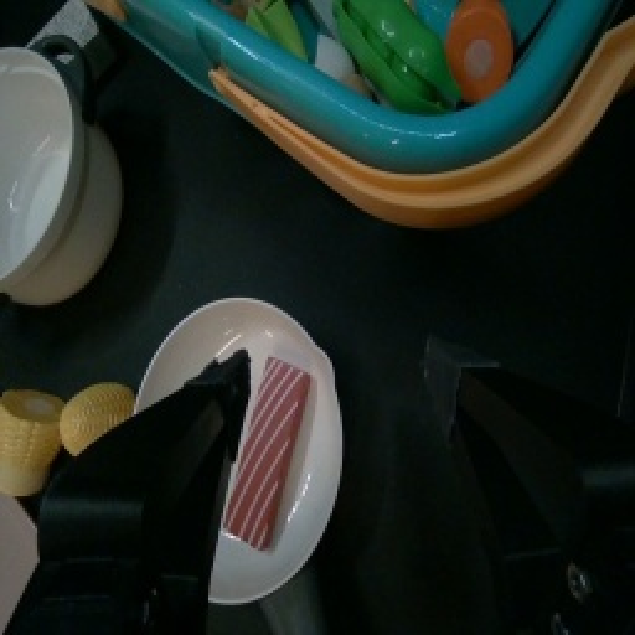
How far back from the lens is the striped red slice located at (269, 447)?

About 21.1 centimeters

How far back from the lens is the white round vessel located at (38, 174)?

About 28.2 centimeters

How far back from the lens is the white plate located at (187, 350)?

About 22.5 centimeters

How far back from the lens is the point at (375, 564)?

About 19.9 centimeters

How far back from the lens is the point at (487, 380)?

About 10.6 centimeters

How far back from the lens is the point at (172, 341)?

About 22.0 centimeters

